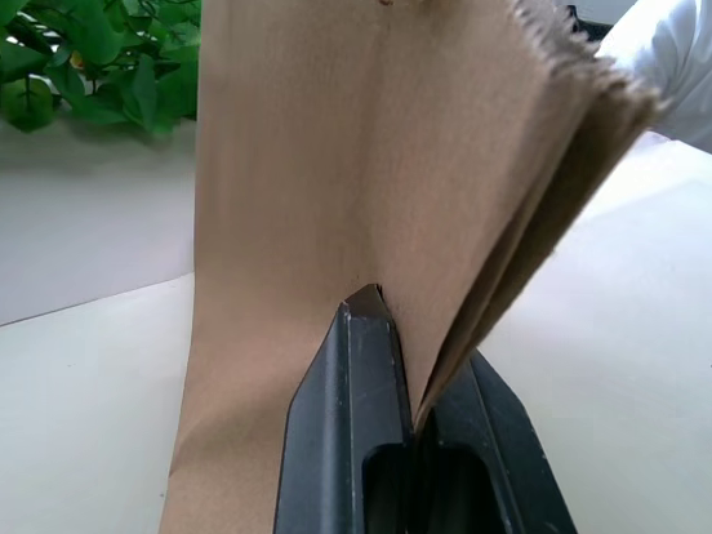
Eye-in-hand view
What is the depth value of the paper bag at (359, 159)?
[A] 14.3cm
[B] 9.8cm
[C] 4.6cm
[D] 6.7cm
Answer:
B
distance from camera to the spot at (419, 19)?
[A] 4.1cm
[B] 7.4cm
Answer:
B
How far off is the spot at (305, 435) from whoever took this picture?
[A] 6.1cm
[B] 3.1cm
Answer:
A
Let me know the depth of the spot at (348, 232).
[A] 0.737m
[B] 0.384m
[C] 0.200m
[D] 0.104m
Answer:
D
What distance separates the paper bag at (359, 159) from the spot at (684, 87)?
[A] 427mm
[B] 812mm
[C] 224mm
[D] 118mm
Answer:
B
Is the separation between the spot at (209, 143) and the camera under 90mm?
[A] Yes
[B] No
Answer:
B
